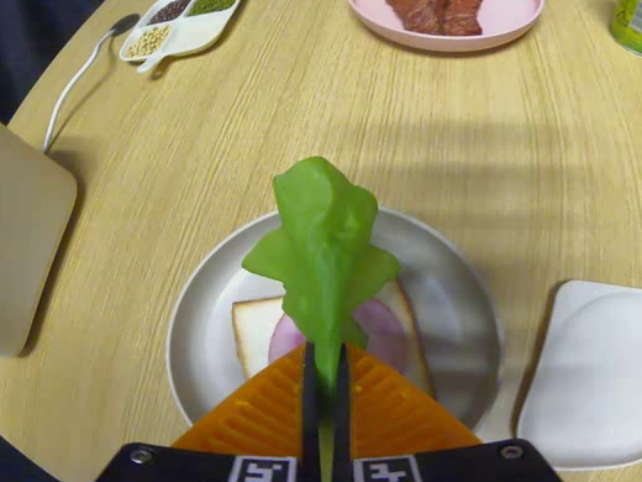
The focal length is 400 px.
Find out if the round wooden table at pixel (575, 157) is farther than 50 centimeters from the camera Nope.
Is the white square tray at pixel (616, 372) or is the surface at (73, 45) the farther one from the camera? The surface at (73, 45).
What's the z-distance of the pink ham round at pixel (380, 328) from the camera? 21.7 centimeters.
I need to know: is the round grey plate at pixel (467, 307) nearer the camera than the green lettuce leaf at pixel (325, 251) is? Nope.
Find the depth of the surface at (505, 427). 20.1 centimeters.
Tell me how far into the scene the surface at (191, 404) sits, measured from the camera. 22.8 centimeters.
